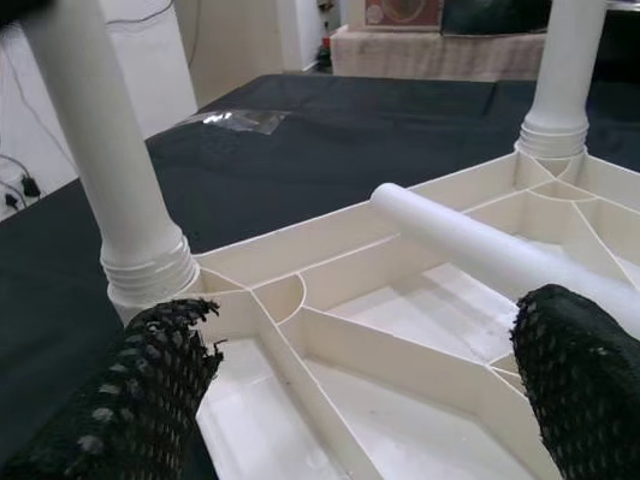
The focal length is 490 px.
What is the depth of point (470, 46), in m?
0.845
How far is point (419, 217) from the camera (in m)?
0.284
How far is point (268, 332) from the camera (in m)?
0.264
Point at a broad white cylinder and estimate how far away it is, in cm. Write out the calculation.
Location: (555, 125)
Edge pixels: (539, 72), (590, 82)
Apparent size = sqrt((590 - 539)**2 + (82 - 72)**2) = 52 px
Actual size ~ 3.6 cm
Distance = focal length * actual size / apparent size = 490 * 3.6 / 52 = 33.9 cm
